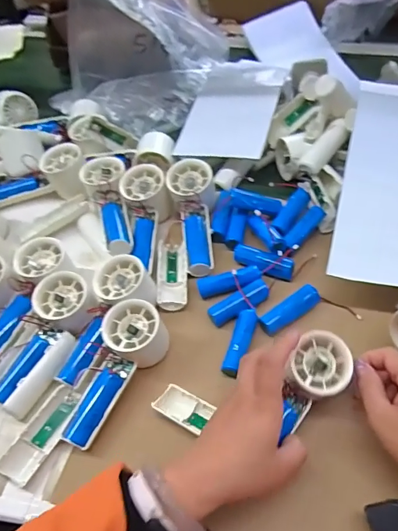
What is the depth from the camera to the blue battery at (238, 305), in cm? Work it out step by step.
Opposite edges: (210, 319), (268, 286)
True size parallel to the image plane: about 7.4 cm
Size in the image = sqrt((268 - 210)^2 + (319 - 286)^2) = 67 px
Focal length: about 430 px
Depth = focal length * true size / size in the image = 430 * 7.4 / 67 = 47.5 cm
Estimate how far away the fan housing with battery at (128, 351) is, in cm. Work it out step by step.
Opposite edges: (139, 299), (86, 450)
True size parallel to the image plane: about 16.2 cm
Size in the image = sqrt((139 - 86)^2 + (450 - 299)^2) = 160 px
Depth = focal length * true size / size in the image = 430 * 16.2 / 160 = 43.5 cm
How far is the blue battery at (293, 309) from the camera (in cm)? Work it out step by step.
Opposite edges: (263, 329), (317, 290)
True size parallel to the image plane: about 7.3 cm
Size in the image = sqrt((317 - 263)^2 + (329 - 290)^2) = 67 px
Depth = focal length * true size / size in the image = 430 * 7.3 / 67 = 46.9 cm
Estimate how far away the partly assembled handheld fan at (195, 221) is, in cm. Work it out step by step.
Opposite edges: (182, 158), (210, 273)
True size parallel to the image plane: about 14.7 cm
Size in the image = sqrt((210 - 182)^2 + (273 - 158)^2) = 118 px
Depth = focal length * true size / size in the image = 430 * 14.7 / 118 = 53.6 cm
